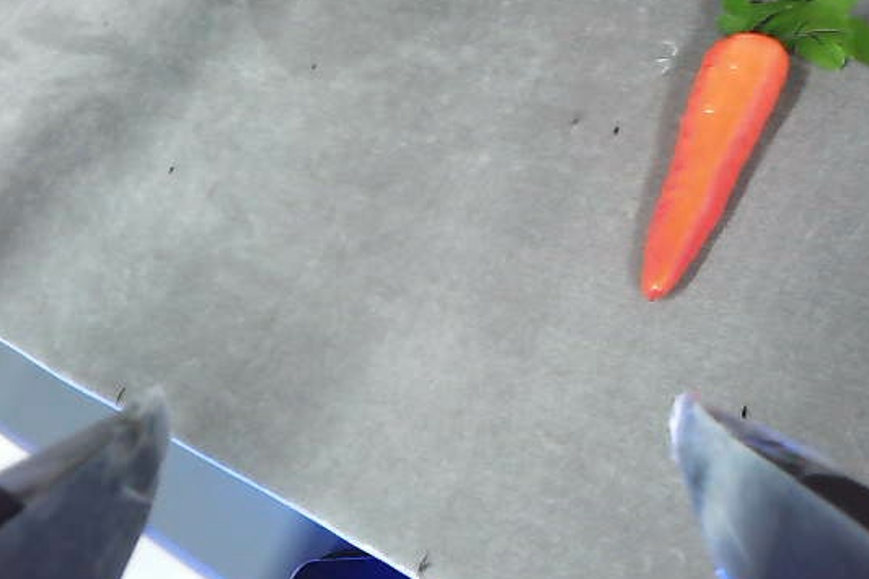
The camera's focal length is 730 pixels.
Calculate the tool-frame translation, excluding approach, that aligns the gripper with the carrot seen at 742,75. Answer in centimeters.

It's 15.2 cm to the right and 3.3 cm up in the gripper's frame.

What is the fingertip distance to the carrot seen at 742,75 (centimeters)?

About 29.2 cm straight-line.

